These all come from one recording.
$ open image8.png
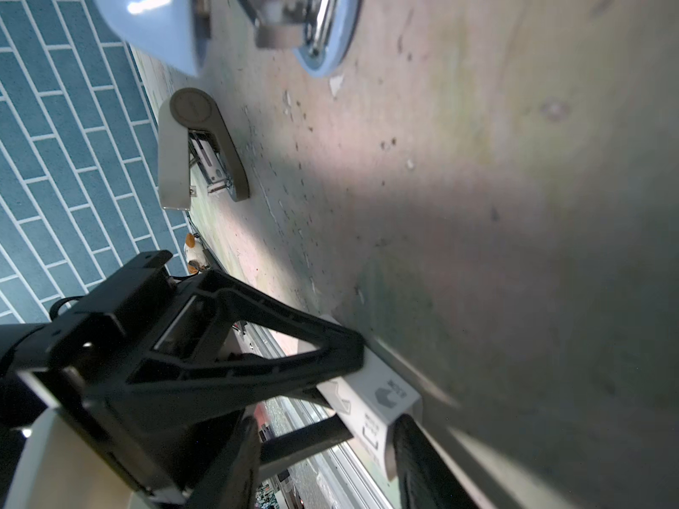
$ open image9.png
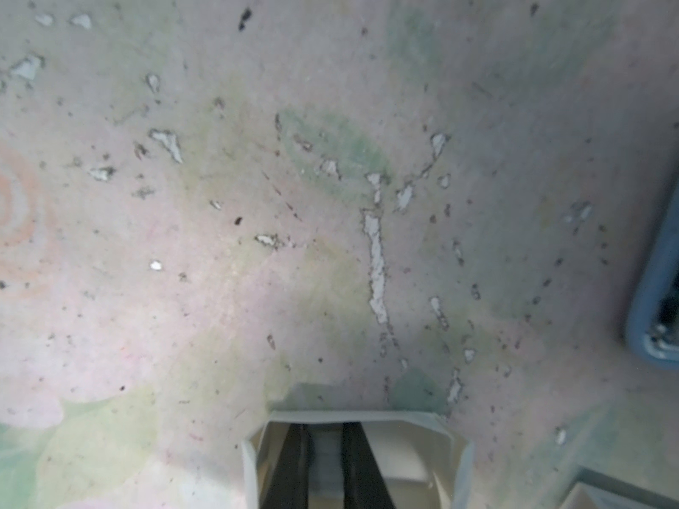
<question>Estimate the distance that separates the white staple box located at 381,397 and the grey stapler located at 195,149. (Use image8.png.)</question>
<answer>Around 16.8cm, point to point.</answer>
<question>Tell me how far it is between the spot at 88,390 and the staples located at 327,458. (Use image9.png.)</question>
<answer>They're about 8.3cm apart.</answer>
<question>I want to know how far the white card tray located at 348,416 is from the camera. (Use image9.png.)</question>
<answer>It's about 9.1cm away.</answer>
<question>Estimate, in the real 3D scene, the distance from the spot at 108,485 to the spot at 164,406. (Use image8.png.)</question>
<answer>Roughly 4.7cm in a straight line.</answer>
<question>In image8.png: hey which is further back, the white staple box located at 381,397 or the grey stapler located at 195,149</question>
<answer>The grey stapler lies farther out.</answer>
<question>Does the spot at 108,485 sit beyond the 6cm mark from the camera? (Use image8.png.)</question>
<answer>yes</answer>
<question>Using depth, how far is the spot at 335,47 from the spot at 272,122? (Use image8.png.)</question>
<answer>5.7cm</answer>
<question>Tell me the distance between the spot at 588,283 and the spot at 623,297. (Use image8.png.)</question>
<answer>Roughly 0.4cm.</answer>
